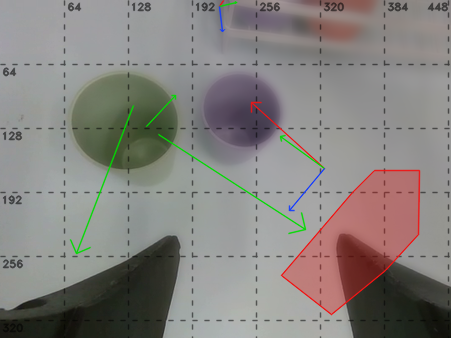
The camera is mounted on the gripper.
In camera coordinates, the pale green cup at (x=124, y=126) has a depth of 347 millimetres.
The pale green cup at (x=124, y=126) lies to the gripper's left.
